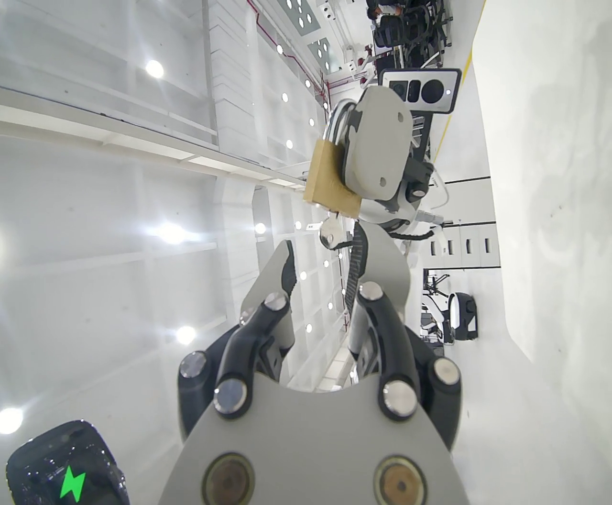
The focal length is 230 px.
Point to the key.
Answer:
(330, 236)

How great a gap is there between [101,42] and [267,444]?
457.4 centimetres

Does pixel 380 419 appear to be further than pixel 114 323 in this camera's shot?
No

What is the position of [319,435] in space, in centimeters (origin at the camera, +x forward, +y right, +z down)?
(6.0, 0.3, 5.4)

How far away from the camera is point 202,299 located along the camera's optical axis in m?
3.873

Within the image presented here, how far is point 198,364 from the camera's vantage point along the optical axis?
8.4 cm

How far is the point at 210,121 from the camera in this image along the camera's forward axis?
13.466ft

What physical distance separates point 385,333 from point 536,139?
0.392 meters

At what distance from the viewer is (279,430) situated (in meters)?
0.062

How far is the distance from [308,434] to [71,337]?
3.576 m

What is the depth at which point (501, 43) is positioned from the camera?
33.8cm

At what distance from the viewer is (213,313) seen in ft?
13.266

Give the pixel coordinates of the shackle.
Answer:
(335, 119)

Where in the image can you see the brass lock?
[327,178]

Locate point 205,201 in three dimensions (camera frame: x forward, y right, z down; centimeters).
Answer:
(401.0, -179.5, -70.8)

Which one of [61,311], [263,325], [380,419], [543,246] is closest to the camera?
[380,419]

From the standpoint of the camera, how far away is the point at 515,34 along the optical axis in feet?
0.960

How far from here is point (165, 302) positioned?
129.27 inches

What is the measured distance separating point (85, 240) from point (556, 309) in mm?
3694

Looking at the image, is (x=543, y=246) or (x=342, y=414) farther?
(x=543, y=246)
